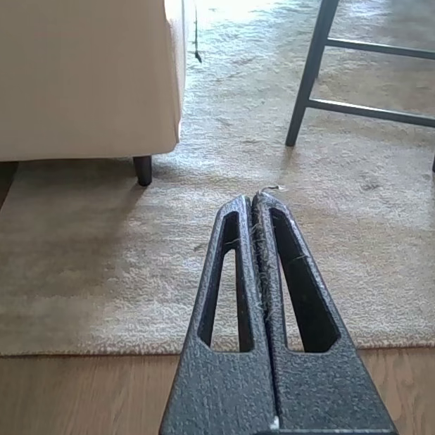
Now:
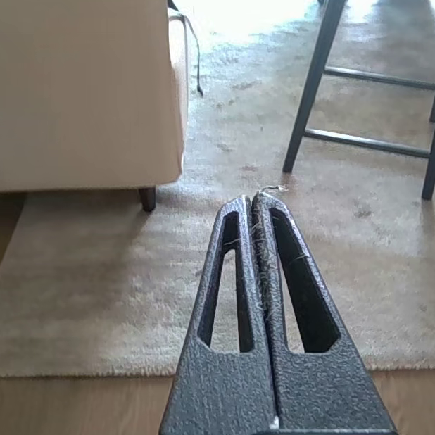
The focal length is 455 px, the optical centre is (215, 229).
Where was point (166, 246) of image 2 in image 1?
[163, 221]
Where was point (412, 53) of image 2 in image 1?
[420, 28]
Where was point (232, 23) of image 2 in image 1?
[232, 0]
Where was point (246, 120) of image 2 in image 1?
[246, 94]
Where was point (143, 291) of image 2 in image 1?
[138, 266]
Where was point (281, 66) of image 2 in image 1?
[282, 41]
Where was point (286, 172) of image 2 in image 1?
[288, 146]
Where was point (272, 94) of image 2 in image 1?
[274, 69]
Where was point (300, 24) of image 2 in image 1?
[302, 1]
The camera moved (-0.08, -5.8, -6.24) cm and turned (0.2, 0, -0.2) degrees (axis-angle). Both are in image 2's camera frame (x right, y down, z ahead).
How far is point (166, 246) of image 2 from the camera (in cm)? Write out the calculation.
In image 1: (163, 221)
Lens distortion: small
With the camera's turn undone = (163, 221) rotated by (-0.2, 0, 0.2) degrees = (163, 222)
Parallax in y = 222 − 246 = -24 px
Pixels from centre = 222 − 229 = -7 px
Depth = (focal length × move down − pixels from centre × move ahead) / parallax = (455 × (-5.8) − (-7) × (-6.24)) / (-24) = (-2639 − 43.68) / (-24) = -2682.68 / (-24) = 111.8 cm
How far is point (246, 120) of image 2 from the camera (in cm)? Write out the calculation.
In image 1: (246, 94)
Lens distortion: small
With the camera's turn undone = (246, 94) rotated by (-0.2, 0, 0.2) degrees = (246, 96)
Parallax in y = 96 − 120 = -24 px
Pixels from centre = 96 − 229 = -133 px
Depth = (focal length × move down − pixels from centre × move ahead) / parallax = (455 × (-5.8) − (-133) × (-6.24)) / (-24) = (-2639 − 829.92) / (-24) = -3468.92 / (-24) = 144.5 cm
